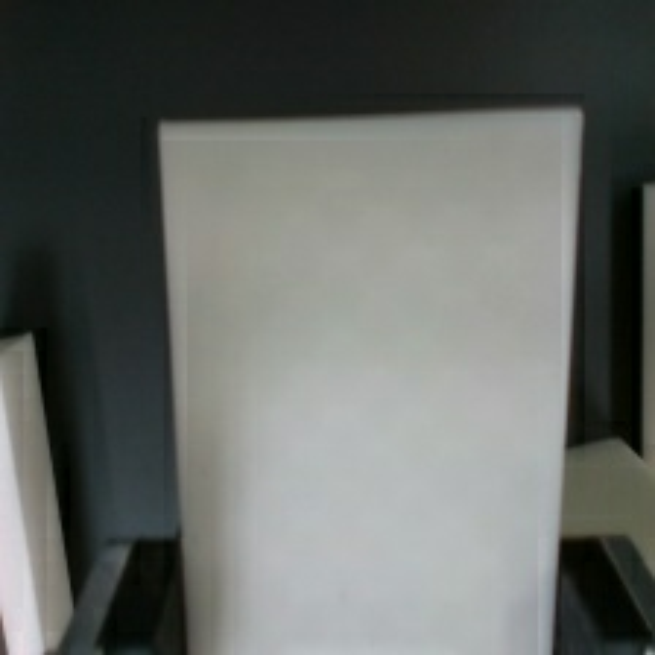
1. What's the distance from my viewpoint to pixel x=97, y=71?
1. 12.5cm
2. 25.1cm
2. 25.1cm
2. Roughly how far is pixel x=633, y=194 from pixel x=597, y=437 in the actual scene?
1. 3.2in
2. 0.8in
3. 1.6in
1. 3.2in
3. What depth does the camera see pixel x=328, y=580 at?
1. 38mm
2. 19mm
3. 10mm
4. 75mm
4. 75mm
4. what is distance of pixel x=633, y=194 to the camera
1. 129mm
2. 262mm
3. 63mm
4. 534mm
2. 262mm
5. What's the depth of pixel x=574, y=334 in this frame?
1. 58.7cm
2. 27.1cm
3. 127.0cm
2. 27.1cm
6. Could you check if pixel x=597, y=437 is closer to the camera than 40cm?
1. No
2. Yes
2. Yes
